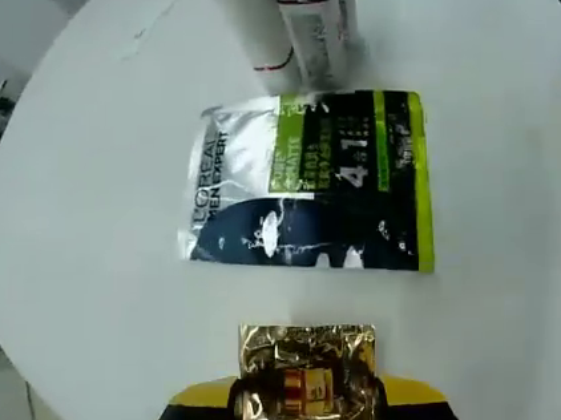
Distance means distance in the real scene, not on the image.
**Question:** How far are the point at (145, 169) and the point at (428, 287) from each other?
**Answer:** 22 centimeters

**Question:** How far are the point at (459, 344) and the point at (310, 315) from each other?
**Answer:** 9 centimeters

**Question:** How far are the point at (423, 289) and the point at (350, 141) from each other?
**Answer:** 10 centimeters

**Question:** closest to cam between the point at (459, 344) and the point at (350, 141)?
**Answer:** the point at (459, 344)

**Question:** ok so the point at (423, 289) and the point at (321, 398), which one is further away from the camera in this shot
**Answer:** the point at (423, 289)

